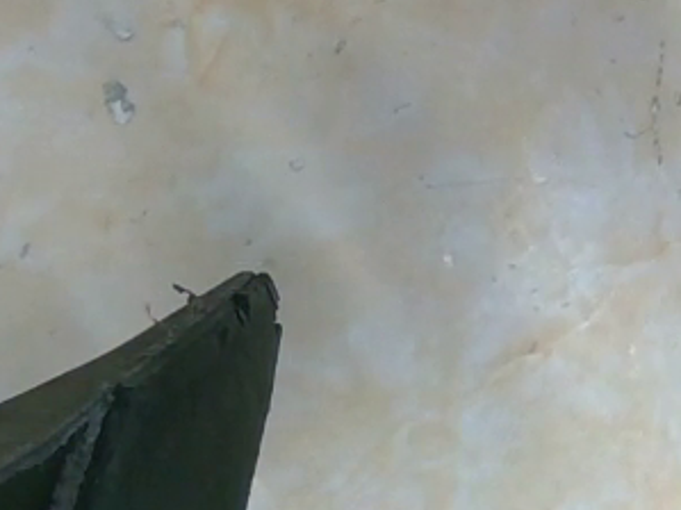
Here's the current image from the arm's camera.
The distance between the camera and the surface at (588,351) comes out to 24.6 centimetres.
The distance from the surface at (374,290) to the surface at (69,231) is 6.6 centimetres.
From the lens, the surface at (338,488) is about 23.3 centimetres away.
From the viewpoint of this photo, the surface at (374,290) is 23.2 centimetres away.
